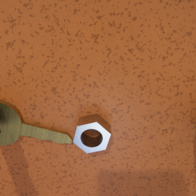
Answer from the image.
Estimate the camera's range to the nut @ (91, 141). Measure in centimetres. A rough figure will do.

Maybe 10 cm.

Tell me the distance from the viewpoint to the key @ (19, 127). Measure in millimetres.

102 mm.

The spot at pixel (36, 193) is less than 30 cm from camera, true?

Yes

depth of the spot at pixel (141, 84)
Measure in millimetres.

That's 93 mm.

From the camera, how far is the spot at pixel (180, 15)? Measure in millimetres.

That's 81 mm.

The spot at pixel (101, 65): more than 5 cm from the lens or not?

Yes

